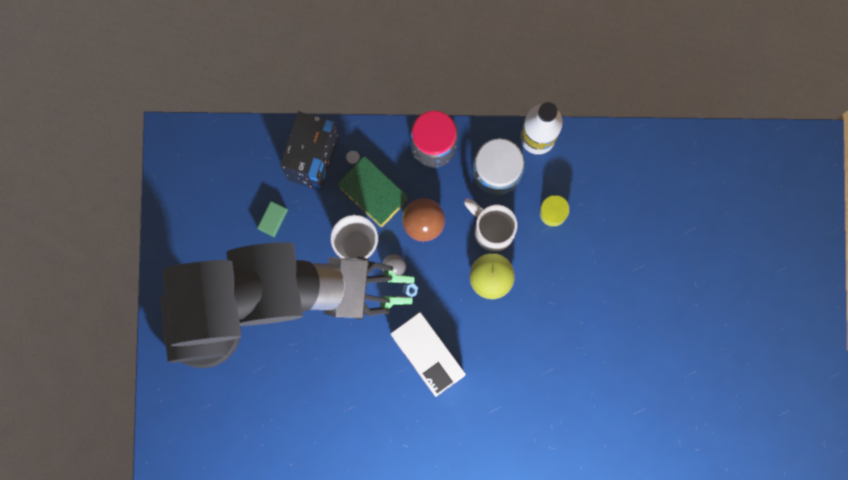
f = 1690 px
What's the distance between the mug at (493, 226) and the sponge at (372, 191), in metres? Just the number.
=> 0.21
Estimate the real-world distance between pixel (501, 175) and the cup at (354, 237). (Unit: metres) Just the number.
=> 0.28
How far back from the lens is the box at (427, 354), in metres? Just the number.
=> 2.76
